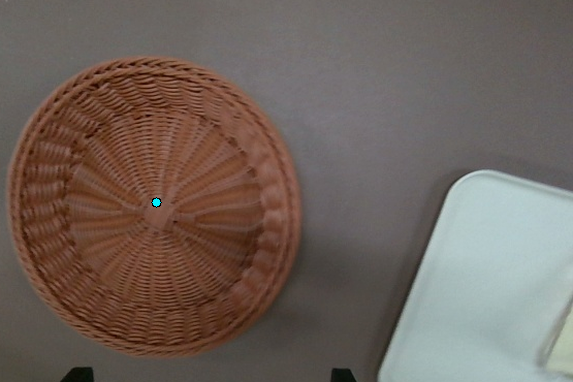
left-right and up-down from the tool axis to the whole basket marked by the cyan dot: left 0.082 metres, up 0.052 metres
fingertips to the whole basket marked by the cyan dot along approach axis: 0.278 metres
